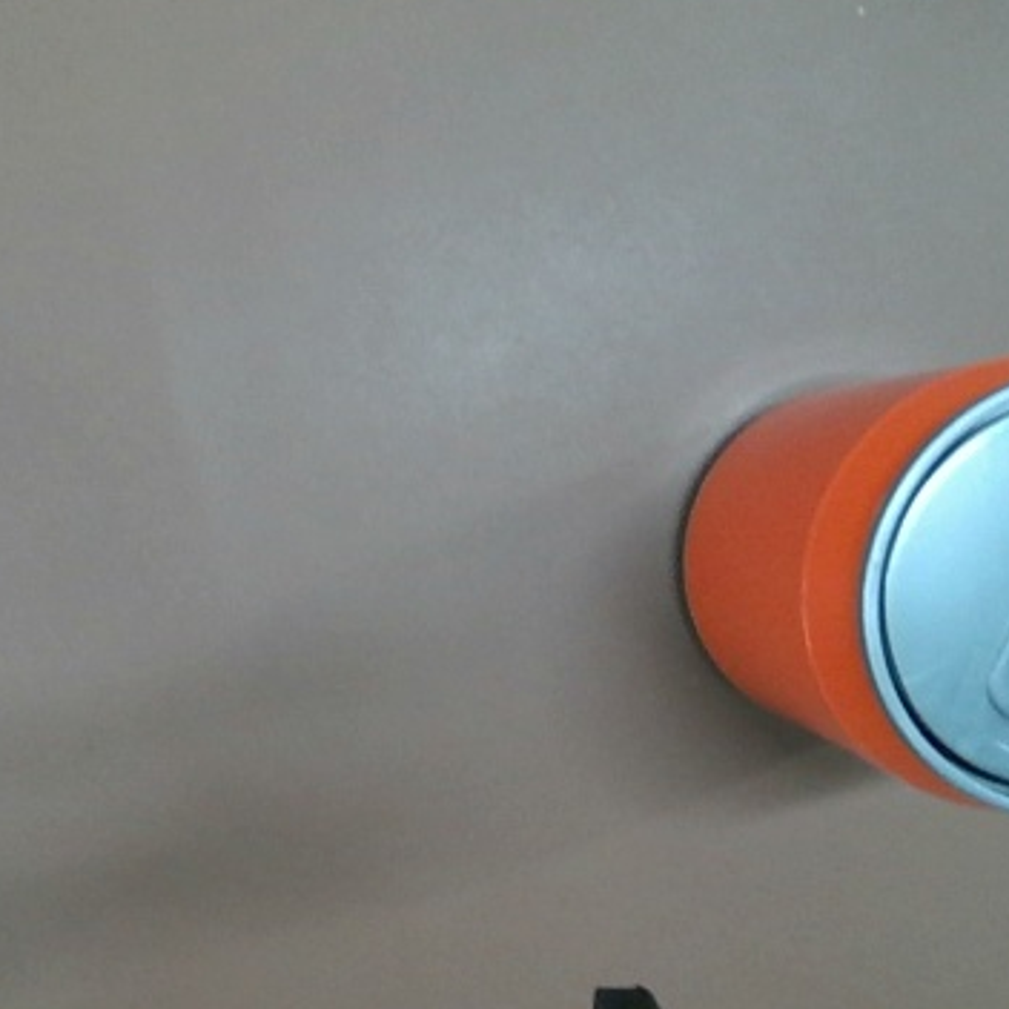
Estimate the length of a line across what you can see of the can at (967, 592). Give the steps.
Actual size ≈ 16.1 cm
Edge pixels: (967, 368), (967, 801)
Size in pixels = 801 − 368 = 433 px
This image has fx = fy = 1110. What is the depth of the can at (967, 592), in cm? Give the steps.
Distance = focal length × actual size / size in pixels = 1110 × 16.1 / 433 = 41.3 cm
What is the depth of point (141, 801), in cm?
62.6
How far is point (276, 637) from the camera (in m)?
0.611
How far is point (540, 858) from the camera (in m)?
0.623
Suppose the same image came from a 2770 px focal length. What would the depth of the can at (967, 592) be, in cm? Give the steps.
Distance = focal length × actual size / size in pixels = 2770 × 16.1 / 433 = 103.0 cm
